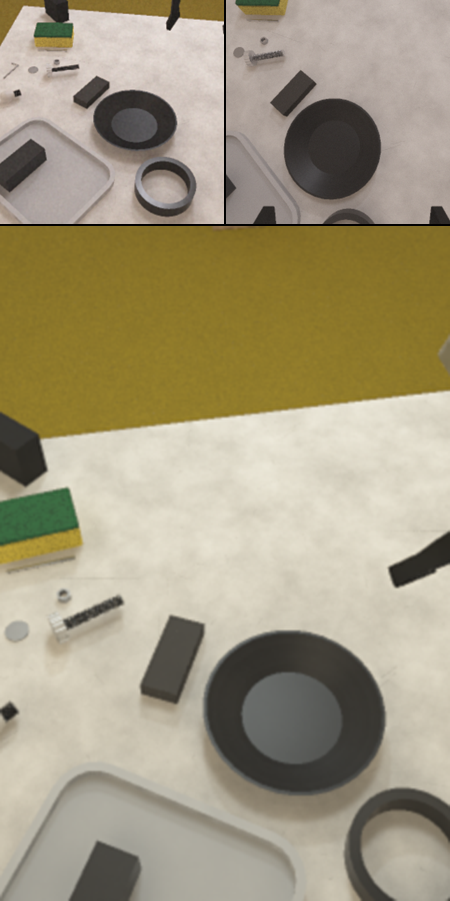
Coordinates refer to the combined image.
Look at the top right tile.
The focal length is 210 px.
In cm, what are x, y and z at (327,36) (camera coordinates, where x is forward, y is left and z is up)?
(38.7, 1.9, 14.4)

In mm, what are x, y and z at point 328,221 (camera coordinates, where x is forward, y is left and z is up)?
(300, 12, -152)

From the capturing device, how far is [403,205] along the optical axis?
306 mm

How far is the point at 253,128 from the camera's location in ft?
1.240

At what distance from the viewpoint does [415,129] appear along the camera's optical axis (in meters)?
0.323

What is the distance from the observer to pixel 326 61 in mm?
377

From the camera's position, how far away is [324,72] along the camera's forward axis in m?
0.374

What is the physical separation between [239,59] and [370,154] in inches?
12.06

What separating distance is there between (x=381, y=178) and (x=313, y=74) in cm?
21.2

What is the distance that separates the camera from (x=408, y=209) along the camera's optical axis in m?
0.303

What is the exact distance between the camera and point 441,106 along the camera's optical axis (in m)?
0.322

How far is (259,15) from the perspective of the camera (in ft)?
1.399
